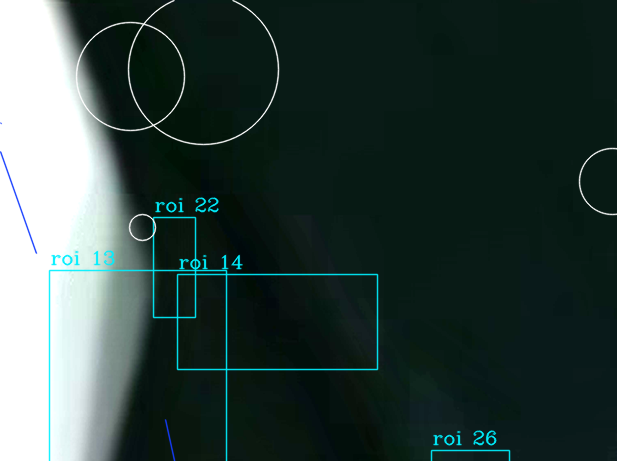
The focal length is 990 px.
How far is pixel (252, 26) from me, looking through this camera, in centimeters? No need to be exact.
34
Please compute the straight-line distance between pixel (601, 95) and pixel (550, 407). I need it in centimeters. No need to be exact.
21
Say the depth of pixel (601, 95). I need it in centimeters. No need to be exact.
53
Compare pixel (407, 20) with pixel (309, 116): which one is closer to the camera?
pixel (309, 116)
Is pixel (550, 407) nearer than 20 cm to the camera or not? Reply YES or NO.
NO
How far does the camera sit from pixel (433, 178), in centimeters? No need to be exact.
39
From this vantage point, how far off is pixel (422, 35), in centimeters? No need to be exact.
42
